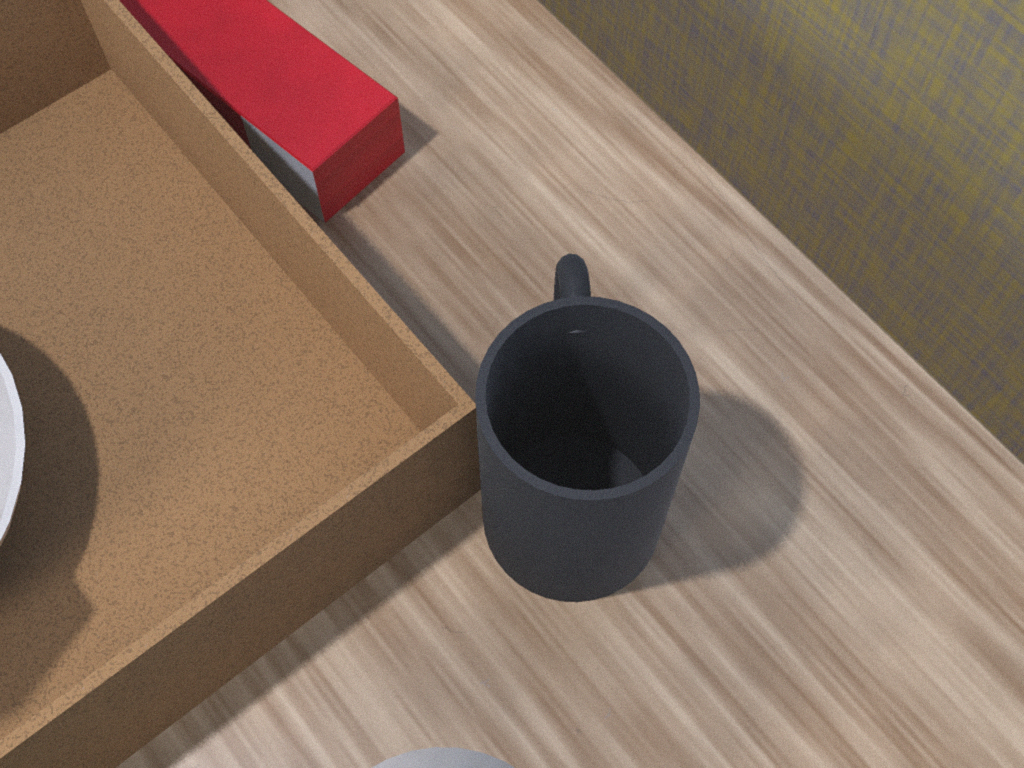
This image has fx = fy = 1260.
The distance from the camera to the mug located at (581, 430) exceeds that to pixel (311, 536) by 80 mm.
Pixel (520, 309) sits 506 mm from the camera.
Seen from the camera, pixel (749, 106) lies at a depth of 777 mm.
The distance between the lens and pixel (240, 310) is 502 mm.
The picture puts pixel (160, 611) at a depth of 450 mm.
